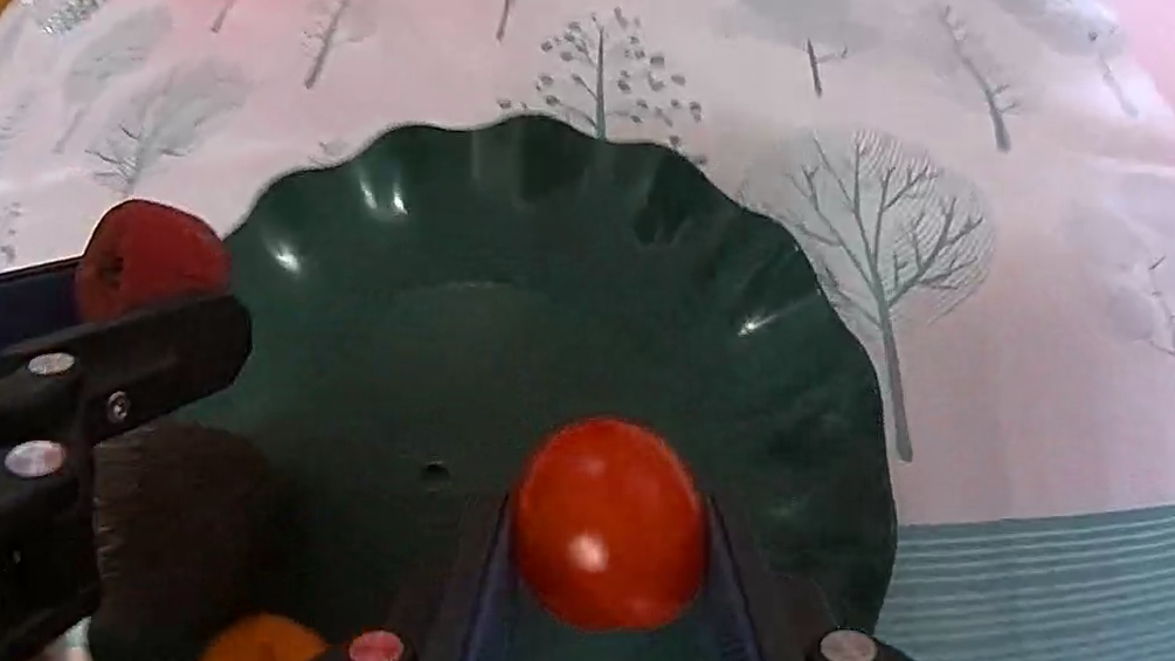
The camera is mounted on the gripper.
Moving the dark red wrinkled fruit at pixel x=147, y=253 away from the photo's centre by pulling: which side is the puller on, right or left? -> left
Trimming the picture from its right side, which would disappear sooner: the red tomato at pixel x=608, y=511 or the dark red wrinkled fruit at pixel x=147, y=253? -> the red tomato
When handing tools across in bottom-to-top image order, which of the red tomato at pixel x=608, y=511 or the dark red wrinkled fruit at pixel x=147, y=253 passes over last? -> the dark red wrinkled fruit
